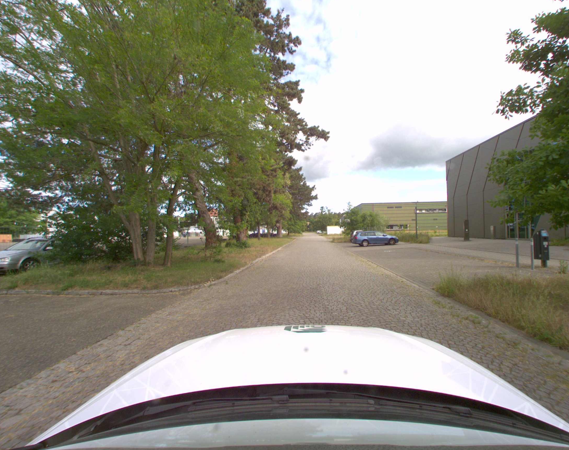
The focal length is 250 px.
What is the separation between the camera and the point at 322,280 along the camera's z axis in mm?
7589

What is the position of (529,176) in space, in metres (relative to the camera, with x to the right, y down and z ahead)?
(4.84, -0.94, 4.67)

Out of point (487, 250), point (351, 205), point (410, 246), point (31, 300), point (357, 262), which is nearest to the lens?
point (31, 300)

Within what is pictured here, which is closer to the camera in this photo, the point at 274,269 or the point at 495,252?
the point at 274,269

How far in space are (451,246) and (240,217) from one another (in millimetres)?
16247

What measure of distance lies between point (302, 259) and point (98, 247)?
9.41 metres

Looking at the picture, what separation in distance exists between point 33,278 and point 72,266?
1.24 m

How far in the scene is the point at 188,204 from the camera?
7.98 metres

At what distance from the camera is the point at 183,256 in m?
14.5

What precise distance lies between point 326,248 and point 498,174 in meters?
18.2

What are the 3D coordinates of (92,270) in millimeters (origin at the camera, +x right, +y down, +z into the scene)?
(-6755, 1600, 9410)

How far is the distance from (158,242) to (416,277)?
34.2 feet

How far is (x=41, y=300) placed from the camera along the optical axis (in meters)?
6.69

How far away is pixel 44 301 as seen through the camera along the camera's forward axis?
21.6ft

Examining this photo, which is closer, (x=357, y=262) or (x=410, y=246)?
(x=357, y=262)

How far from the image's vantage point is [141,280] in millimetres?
7859

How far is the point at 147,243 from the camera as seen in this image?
10165mm

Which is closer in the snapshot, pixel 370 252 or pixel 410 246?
pixel 370 252

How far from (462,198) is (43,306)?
3515 centimetres

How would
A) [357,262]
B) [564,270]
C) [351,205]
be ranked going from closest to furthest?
[564,270] < [357,262] < [351,205]

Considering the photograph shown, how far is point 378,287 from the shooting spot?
21.9 ft

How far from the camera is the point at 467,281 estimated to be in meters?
5.65

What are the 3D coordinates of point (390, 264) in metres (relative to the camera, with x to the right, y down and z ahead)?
(5.00, 1.82, 11.51)
